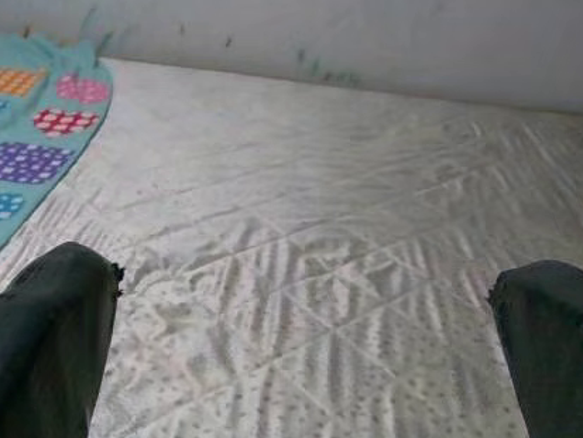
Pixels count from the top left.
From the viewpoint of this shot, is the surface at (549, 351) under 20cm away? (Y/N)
Y

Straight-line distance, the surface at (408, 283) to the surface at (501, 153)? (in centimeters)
Just about 53.8cm.

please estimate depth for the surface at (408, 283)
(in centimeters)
Its depth is about 76.5cm.

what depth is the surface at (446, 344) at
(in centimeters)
Roughly 67.2cm from the viewpoint.

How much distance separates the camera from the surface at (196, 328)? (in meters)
Somewhere near 0.640m.

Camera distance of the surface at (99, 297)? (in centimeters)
Close to 8.7cm.

